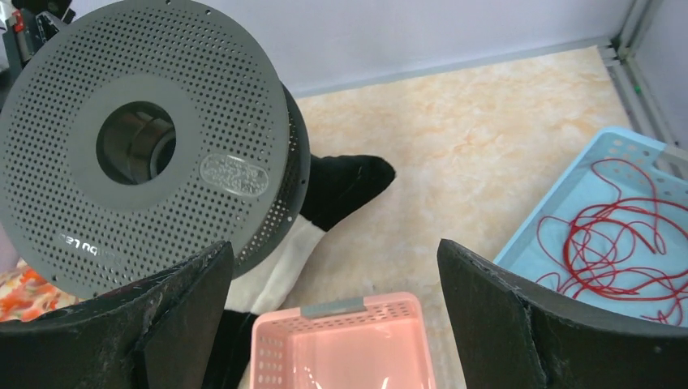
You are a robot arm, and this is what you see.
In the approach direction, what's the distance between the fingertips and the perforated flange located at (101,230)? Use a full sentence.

The axial distance from the jaws to the perforated flange located at (101,230) is 4.2 centimeters.

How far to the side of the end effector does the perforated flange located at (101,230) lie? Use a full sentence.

The side offset from the fingertips to the perforated flange located at (101,230) works out to 14.6 centimeters left.

